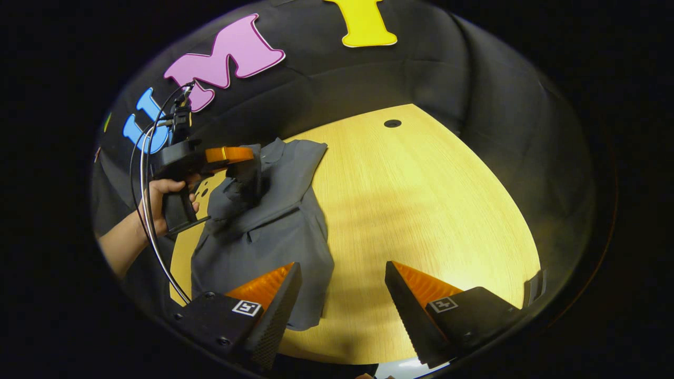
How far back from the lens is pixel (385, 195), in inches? 12.1
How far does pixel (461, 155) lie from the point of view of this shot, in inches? 11.9
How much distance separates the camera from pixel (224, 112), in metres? 0.397
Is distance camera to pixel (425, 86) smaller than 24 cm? nope
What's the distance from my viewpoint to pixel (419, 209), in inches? 10.4
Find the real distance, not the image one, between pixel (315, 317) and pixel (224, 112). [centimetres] 64.8
